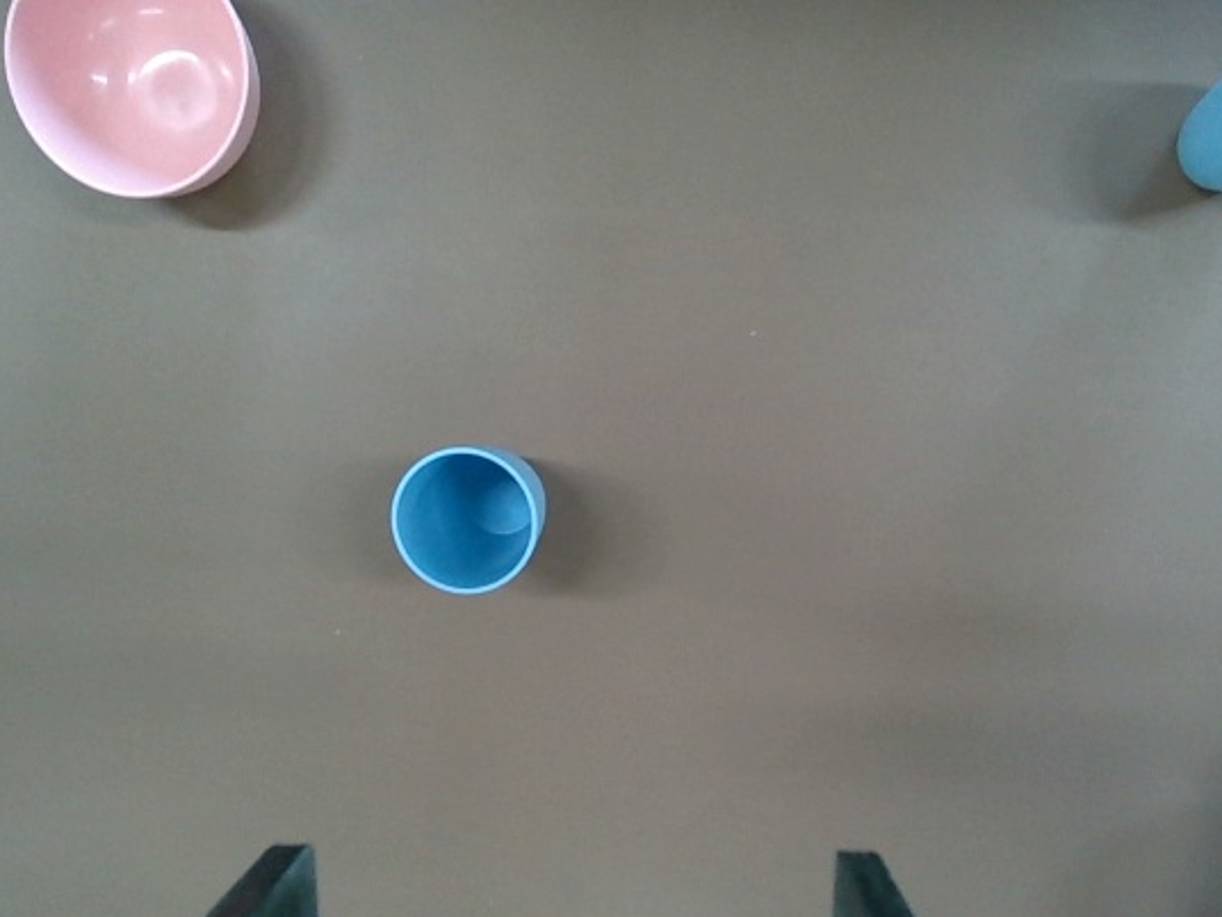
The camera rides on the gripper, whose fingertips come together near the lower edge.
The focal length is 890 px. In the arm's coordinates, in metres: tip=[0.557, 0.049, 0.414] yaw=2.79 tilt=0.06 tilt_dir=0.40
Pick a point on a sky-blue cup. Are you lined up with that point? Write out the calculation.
Sky-blue cup: at (466, 518)
Going straight down, the gripper lands at: (647, 542)
Error right in the picture ≈ -0.117 m
Error up in the picture ≈ 0.017 m
Picture right, in the arm's axes = (cos(yaw), sin(yaw)) = (cos(2.79), sin(2.79)) = (-0.939, 0.344)
Picture up, in the arm's axes = (-sin(yaw), cos(yaw)) = (-0.344, -0.939)
Move = error right * picture right + error up * picture up = -0.117 * (-0.939, 0.344) + 0.017 * (-0.344, -0.939) = (0.104, -0.056) m
Goal = tip + move = (0.557, 0.049) + (0.104, -0.056) = (0.661, -0.007) m
Length of the move = sqrt(0.104^2 + (-0.056)^2) = 0.118 m
Lined up (within 0.02 m)? 0.118 >= 0.02, so no
